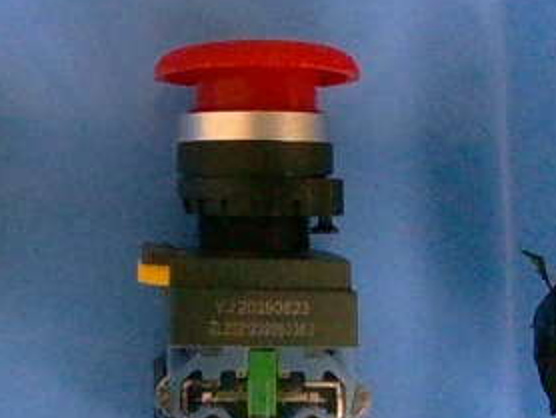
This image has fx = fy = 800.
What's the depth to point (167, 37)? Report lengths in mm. roughly 168 millimetres
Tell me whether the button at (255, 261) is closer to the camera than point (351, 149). yep
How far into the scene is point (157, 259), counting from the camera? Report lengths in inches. roughly 5.5 inches
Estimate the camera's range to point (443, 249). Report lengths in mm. roughly 176 millimetres
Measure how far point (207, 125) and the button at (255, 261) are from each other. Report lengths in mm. roughly 25 millimetres
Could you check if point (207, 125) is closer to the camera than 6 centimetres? nope
